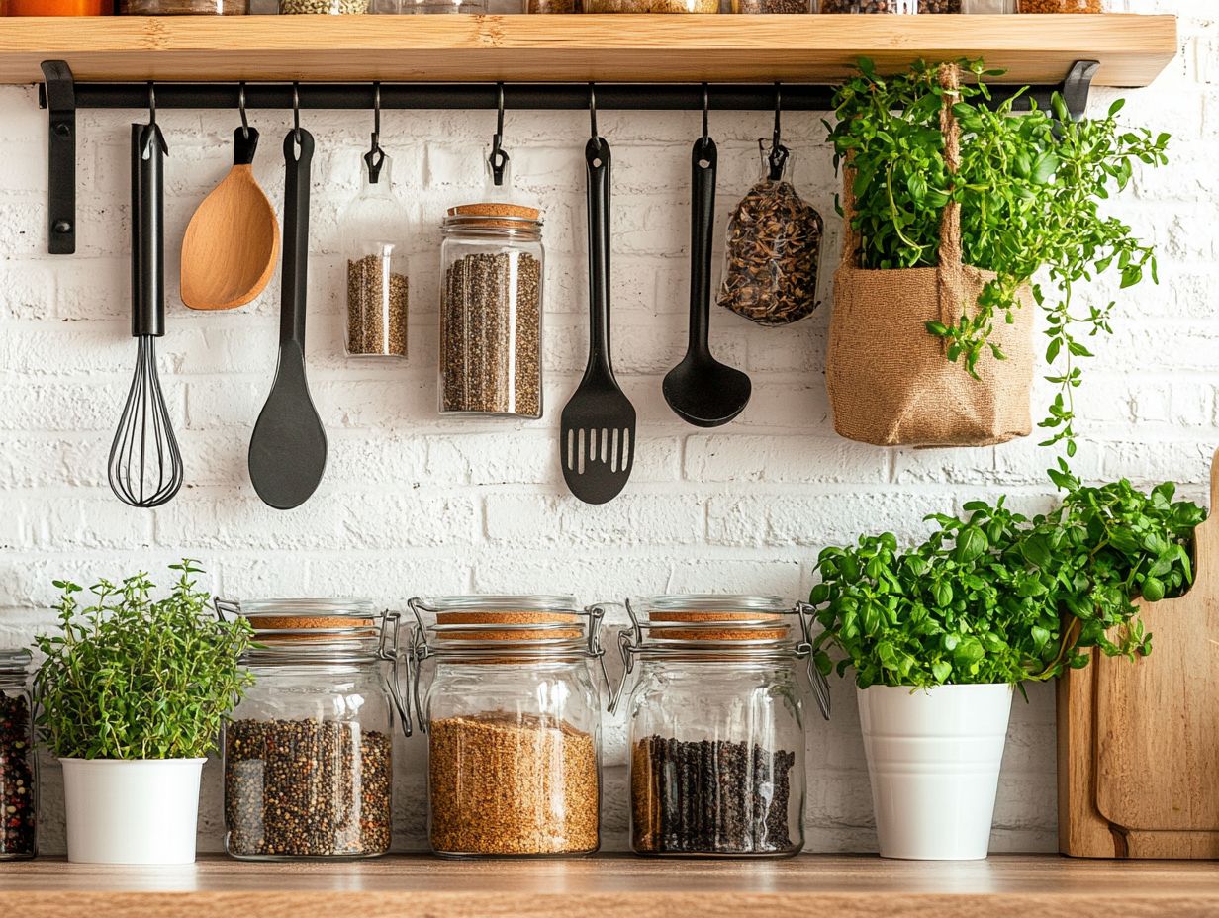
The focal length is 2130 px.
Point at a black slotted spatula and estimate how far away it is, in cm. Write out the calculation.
Pixel: (597, 390)
Edges: (597, 500), (600, 137)
Apparent size = √((600 - 597)² + (500 - 137)²) = 363 px
Real size ≈ 26.3 cm
Depth = focal length × real size / apparent size = 2130 × 26.3 / 363 = 154.3 cm
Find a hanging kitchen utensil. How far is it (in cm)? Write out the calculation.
Pixel: (143, 398)
Edges: (143, 504), (151, 87)
Apparent size = √((151 - 143)² + (504 - 87)²) = 417 px
Real size ≈ 30.2 cm
Depth = focal length × real size / apparent size = 2130 × 30.2 / 417 = 154.3 cm
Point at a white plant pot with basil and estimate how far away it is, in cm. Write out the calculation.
Pixel: (985, 638)
Edges: (868, 770), (1165, 484)
Apparent size = √((1165 - 868)² + (770 - 484)²) = 412 px
Real size ≈ 28.1 cm
Depth = focal length × real size / apparent size = 2130 × 28.1 / 412 = 145.3 cm
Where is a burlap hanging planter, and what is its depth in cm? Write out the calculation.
Pixel: (913, 360)
Edges: (935, 444), (942, 71)
Apparent size = √((942 - 935)² + (444 - 71)²) = 373 px
Real size ≈ 25.3 cm
Depth = focal length × real size / apparent size = 2130 × 25.3 / 373 = 144.5 cm
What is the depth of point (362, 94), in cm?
155.8
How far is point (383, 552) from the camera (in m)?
1.550
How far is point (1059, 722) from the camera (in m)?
1.515
